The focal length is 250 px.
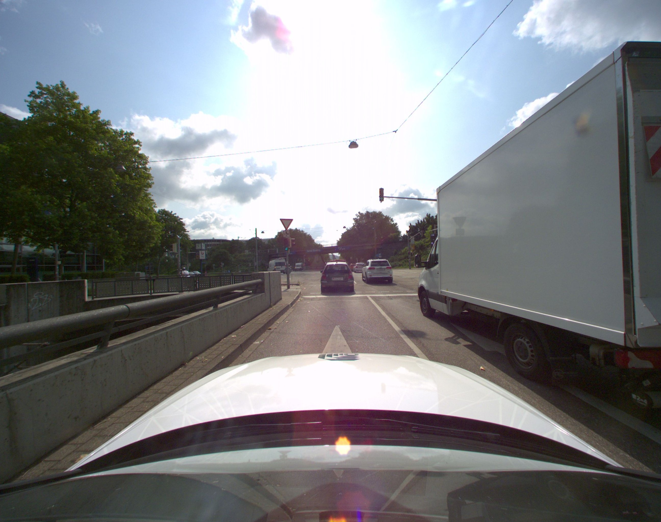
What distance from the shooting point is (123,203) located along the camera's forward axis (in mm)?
23098

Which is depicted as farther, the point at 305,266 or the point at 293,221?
the point at 305,266

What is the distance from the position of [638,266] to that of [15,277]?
41.5 meters

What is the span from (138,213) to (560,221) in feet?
101

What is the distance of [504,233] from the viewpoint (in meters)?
3.26

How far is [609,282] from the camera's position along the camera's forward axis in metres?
2.31

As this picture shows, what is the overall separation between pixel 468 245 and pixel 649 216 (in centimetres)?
196

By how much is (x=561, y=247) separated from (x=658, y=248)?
2.58 ft

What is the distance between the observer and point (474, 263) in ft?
13.0

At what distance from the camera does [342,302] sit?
354 inches

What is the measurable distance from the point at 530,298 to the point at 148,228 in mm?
31130

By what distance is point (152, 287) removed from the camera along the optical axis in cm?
1129

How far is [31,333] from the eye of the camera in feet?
26.2

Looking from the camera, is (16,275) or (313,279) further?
(16,275)

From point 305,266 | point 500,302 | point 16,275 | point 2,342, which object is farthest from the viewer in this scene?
point 305,266

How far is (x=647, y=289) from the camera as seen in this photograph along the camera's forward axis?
2.26 meters

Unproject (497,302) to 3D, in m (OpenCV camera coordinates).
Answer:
(2.23, 0.58, 3.39)

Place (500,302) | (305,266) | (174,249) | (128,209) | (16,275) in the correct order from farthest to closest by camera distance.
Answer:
1. (305,266)
2. (174,249)
3. (16,275)
4. (128,209)
5. (500,302)

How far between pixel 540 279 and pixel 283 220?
597 inches

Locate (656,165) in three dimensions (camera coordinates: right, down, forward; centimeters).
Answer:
(299, -87, 231)

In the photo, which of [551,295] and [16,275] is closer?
[551,295]

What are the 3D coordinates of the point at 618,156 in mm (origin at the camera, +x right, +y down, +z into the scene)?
(2655, -950, 2314)

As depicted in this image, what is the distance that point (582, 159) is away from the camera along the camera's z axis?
239 centimetres
